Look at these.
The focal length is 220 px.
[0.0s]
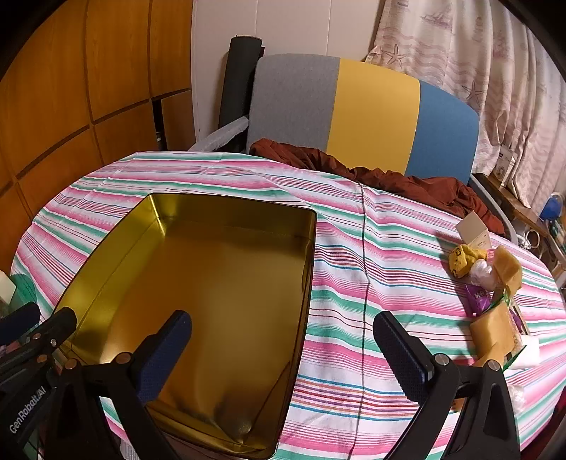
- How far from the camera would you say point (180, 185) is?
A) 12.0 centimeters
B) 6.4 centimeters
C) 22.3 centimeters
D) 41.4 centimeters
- D)
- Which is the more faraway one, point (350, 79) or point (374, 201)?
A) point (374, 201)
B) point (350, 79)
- B)
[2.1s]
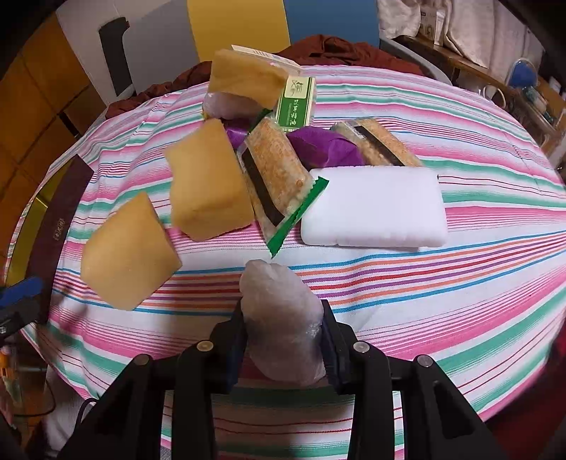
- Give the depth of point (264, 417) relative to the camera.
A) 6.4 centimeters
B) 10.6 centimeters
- B)
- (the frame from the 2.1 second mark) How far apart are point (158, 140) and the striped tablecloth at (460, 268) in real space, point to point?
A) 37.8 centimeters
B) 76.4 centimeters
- A)
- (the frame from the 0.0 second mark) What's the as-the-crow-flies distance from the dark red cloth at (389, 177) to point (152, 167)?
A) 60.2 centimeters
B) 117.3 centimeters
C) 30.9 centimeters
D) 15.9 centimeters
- A)
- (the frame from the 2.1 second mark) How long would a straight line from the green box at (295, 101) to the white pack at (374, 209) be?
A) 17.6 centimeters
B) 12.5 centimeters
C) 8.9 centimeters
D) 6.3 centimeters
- B)
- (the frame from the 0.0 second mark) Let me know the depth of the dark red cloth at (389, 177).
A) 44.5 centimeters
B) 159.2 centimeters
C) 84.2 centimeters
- A)
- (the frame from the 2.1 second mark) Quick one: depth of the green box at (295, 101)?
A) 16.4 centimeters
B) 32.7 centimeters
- A)
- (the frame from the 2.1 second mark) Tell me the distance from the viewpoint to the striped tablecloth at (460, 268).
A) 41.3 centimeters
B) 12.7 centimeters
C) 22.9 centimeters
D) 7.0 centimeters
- B)
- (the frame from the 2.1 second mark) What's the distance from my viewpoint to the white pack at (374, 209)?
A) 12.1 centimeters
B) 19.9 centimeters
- A)
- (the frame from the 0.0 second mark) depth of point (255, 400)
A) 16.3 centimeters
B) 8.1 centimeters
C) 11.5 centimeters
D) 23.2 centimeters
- A)
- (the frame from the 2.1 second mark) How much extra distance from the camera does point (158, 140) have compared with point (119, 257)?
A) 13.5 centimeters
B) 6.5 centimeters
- A)
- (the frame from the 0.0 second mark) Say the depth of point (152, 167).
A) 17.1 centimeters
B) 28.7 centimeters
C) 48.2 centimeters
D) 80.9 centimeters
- C)
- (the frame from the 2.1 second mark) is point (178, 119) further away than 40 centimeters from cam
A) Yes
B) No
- B)
